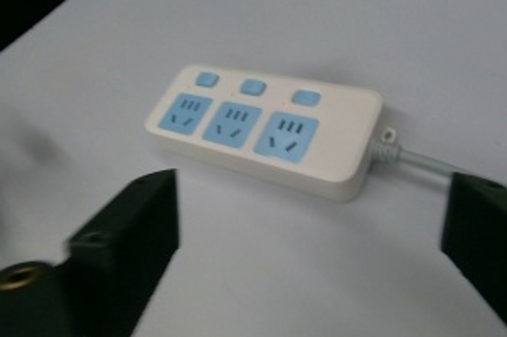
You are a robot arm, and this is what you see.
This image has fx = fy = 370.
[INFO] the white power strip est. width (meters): 0.074
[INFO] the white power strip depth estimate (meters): 0.235
